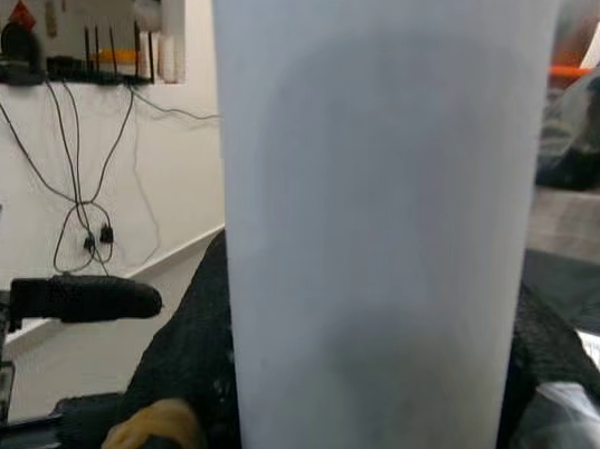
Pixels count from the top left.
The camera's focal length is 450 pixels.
* **depth of the point at (234, 397) (mm):** 64
* **range the point at (234, 397) to the point at (451, 354) (mm):** 30
* **the point at (561, 213) camera distance (mm):** 1049
* **the point at (291, 328) depth value (mm):** 61
* **camera range to the point at (593, 77) (mm):** 984
* **the point at (561, 213) ↔ the point at (479, 127) distance (mm):** 1151
